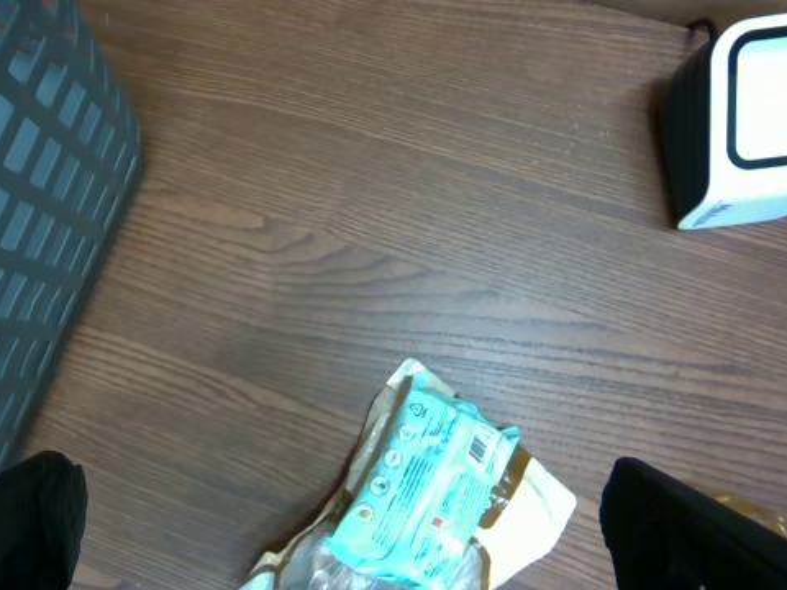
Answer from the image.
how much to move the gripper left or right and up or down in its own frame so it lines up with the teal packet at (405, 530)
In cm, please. right by 4.5 cm, down by 20.3 cm
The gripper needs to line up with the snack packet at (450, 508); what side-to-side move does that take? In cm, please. right by 7.3 cm
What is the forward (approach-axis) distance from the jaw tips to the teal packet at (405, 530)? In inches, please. 6.4 in
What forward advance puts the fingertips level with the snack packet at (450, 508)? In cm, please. 16.9 cm
